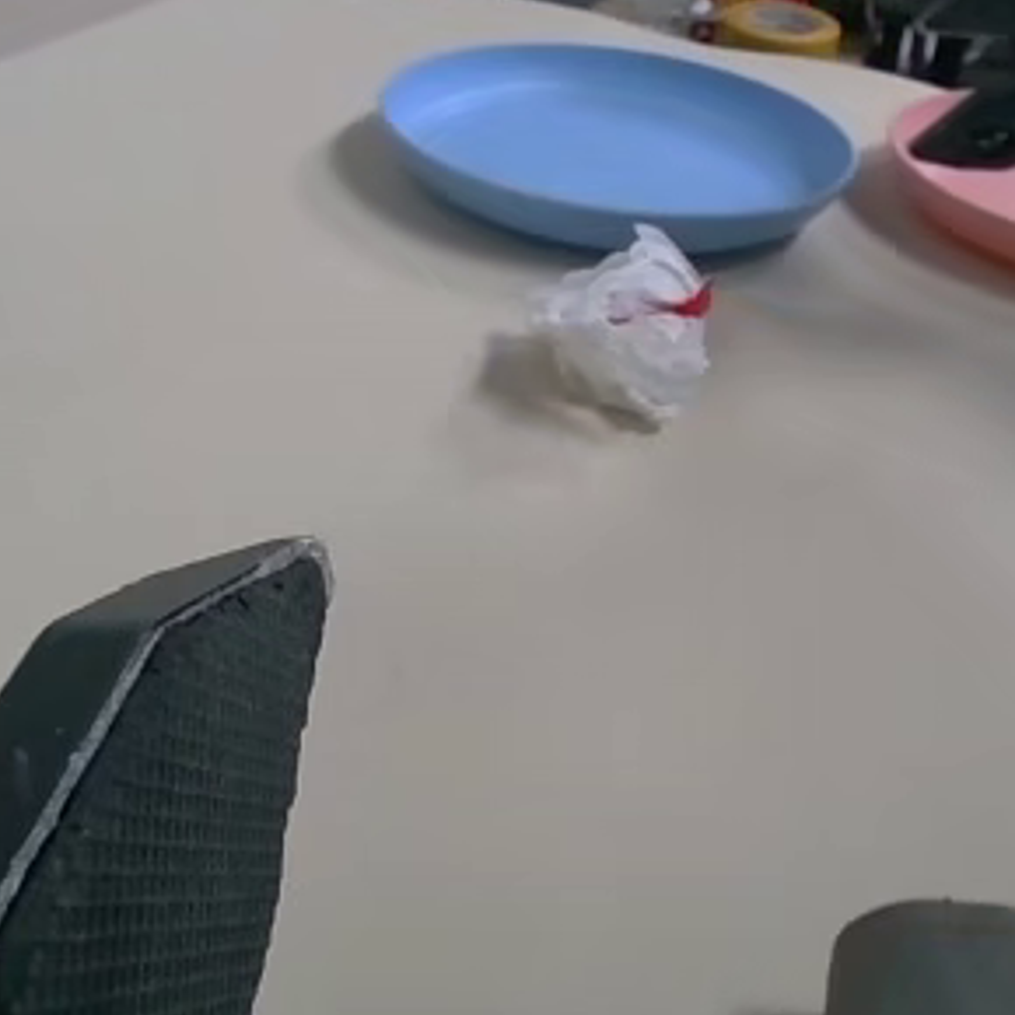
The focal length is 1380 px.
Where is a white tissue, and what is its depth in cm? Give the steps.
Location: (614, 334)
Opposite edges: (565, 380), (706, 288)
Size in pixels = √((706 − 565)² + (380 − 288)²) = 168 px
True size ≈ 5.0 cm
Depth = focal length × true size / size in pixels = 1380 × 5.0 / 168 = 41.1 cm
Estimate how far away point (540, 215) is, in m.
0.486
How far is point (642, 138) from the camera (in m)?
0.595
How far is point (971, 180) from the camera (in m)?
0.600
